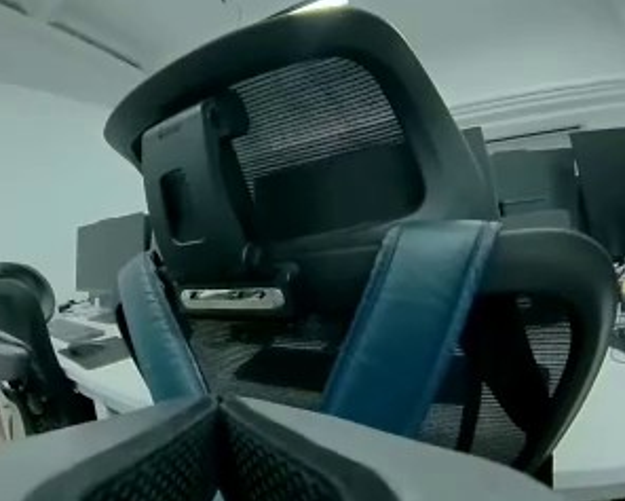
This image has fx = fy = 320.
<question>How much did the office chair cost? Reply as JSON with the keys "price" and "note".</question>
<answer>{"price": null, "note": "The price can't be told from the photo."}</answer>
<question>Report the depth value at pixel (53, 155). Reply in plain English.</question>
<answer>The camera is 74.8 in from pixel (53, 155).</answer>
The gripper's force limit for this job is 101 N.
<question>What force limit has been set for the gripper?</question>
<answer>The gripper's force limit is 101 N.</answer>
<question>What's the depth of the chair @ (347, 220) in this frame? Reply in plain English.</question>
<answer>The camera is 9.3 in from the chair @ (347, 220).</answer>
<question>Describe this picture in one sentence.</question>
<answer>A gripper is close to the back of a black mesh office chair with blue straps hanging over it, in a room with white desks and dark monitors.</answer>
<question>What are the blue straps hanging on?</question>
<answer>The black office chair</answer>
